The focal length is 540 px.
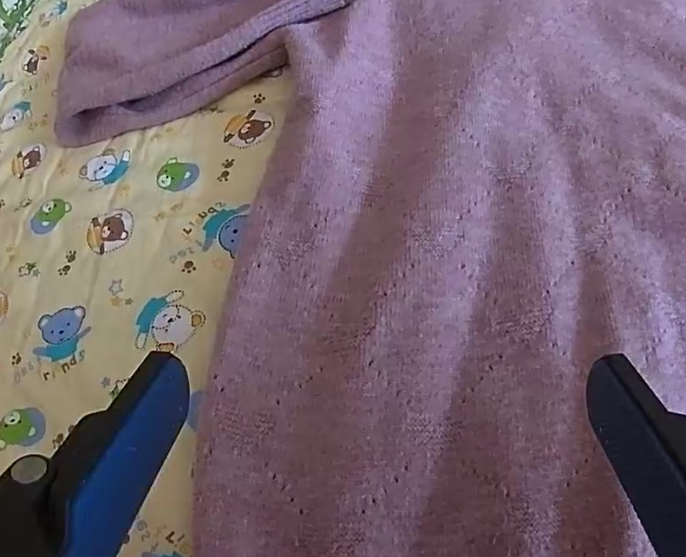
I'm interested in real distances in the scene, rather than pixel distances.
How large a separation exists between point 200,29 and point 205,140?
0.094 meters

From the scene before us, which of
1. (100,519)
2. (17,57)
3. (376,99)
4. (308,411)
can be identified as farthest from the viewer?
(17,57)

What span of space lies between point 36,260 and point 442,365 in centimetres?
24.9

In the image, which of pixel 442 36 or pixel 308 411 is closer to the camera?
pixel 308 411

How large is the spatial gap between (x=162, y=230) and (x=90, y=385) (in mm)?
97

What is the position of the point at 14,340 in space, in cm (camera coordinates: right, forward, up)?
(-19.2, 27.0, -4.1)

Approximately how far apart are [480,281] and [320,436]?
99 millimetres

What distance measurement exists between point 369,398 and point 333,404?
1.5cm

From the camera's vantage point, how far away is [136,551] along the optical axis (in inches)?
8.12

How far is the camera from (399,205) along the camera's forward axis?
263 millimetres

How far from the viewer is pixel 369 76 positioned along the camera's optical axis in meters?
0.306

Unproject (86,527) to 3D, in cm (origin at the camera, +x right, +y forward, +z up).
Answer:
(-4.0, 7.1, -4.0)

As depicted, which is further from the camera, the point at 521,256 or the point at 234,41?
the point at 234,41

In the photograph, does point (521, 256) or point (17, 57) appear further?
point (17, 57)

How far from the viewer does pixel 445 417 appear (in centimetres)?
21.1

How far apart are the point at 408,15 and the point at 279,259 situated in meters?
0.197

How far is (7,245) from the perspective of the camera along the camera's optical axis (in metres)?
0.306

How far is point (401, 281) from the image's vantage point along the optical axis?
243mm

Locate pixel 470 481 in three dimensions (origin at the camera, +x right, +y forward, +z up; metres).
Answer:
(0.048, 0.197, -0.081)

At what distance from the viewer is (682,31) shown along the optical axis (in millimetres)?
299

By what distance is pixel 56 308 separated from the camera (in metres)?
0.278

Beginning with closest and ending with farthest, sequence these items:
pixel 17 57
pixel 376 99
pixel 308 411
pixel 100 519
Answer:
pixel 100 519
pixel 308 411
pixel 376 99
pixel 17 57

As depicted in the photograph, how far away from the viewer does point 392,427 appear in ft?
0.695
